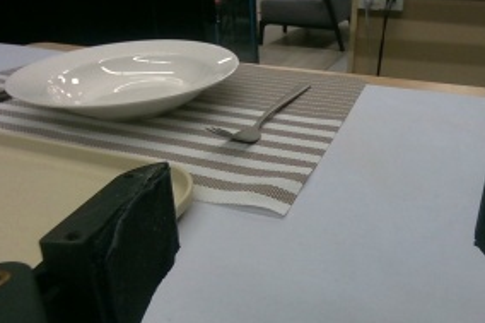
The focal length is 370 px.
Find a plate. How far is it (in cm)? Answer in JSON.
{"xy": [120, 82], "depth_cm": 41.4}
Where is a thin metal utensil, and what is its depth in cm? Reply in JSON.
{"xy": [248, 134], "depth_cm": 32.0}
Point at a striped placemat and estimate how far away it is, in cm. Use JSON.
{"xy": [246, 175], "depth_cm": 26.6}
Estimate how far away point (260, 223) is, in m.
0.224
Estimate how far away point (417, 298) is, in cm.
17.7
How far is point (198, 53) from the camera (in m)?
0.428
